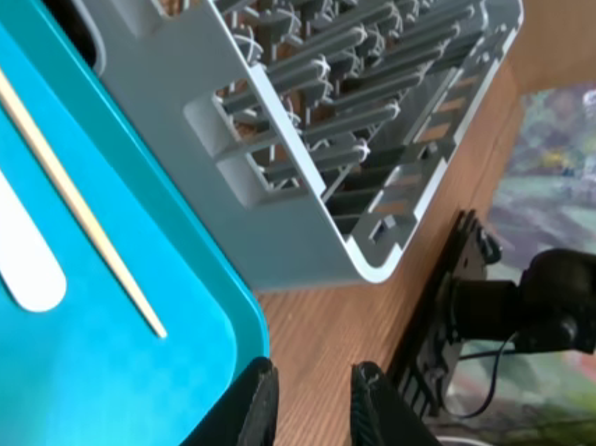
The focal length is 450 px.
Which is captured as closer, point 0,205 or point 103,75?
point 0,205

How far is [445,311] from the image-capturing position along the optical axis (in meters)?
0.454

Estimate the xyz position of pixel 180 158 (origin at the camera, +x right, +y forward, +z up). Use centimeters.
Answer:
(-6.2, 24.3, 3.5)

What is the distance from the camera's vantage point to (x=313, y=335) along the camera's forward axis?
35.8 centimetres

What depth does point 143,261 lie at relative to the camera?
0.255 metres

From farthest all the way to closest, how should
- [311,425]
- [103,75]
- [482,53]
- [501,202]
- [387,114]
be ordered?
[501,202] → [482,53] → [311,425] → [387,114] → [103,75]

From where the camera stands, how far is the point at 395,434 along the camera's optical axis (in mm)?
63

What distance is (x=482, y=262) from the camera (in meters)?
0.542

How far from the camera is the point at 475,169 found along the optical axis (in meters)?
0.627

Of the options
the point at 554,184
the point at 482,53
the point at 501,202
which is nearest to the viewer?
the point at 482,53

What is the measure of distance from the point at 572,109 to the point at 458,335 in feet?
1.894

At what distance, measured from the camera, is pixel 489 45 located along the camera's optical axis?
0.490 metres

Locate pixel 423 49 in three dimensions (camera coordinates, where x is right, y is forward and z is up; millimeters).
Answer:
(115, 408, 159)

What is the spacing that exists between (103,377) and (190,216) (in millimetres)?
95

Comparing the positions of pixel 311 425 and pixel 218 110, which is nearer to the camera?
pixel 218 110

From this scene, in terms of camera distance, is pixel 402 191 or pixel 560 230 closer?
pixel 402 191

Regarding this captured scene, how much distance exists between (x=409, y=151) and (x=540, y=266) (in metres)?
0.170

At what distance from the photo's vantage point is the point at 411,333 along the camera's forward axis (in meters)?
0.452

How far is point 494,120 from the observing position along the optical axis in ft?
2.341

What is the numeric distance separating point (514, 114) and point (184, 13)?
752mm

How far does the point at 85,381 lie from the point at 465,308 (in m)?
0.347

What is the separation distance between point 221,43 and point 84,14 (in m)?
0.074

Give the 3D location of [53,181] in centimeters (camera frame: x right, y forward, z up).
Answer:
(-11.7, 22.2, 2.0)
